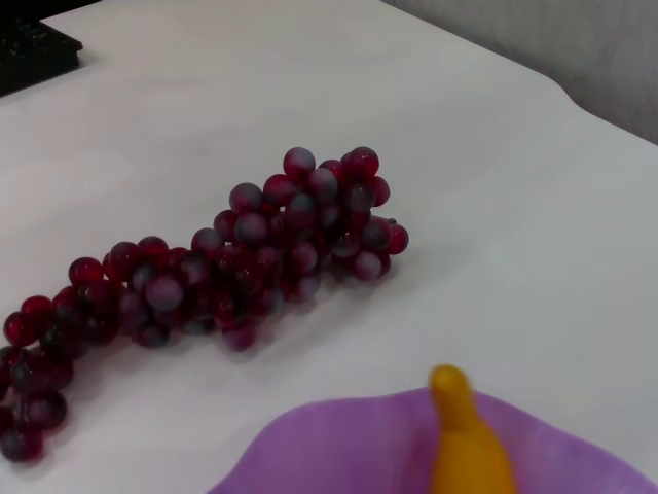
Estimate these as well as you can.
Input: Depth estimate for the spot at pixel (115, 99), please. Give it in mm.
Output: Around 518 mm.
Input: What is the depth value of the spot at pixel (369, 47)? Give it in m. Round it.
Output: It's about 0.60 m away.
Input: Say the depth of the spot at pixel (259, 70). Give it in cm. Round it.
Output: Depth: 56 cm.
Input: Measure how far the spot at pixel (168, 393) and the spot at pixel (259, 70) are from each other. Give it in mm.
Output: approx 334 mm
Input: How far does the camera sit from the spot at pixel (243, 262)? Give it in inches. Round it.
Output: That's 13 in.
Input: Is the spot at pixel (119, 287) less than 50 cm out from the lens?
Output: Yes
